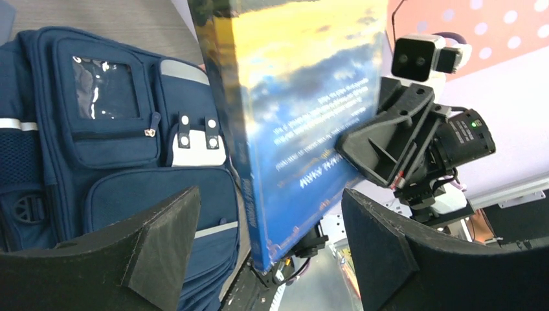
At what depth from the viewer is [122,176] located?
0.355 meters

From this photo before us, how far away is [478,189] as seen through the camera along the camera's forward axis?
30.49 inches

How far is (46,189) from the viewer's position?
0.308 meters

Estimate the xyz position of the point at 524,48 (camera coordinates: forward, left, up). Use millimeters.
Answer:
(504, -454, 196)

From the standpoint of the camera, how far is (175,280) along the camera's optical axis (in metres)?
0.112

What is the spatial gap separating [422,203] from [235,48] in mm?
352

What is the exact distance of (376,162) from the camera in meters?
0.256

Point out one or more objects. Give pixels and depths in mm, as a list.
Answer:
- bag (97, 162): 336 mm

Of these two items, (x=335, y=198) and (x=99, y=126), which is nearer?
(x=335, y=198)

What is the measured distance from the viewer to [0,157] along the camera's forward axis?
0.284 m

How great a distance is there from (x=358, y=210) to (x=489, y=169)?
0.826m

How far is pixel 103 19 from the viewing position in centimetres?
56.4

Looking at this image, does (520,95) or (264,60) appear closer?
(264,60)

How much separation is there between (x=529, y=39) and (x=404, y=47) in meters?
0.396

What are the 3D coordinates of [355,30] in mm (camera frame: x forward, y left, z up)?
(182, -53, 82)

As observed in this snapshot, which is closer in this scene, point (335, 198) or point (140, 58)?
point (335, 198)

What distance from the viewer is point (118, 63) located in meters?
0.390

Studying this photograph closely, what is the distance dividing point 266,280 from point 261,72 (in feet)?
1.900
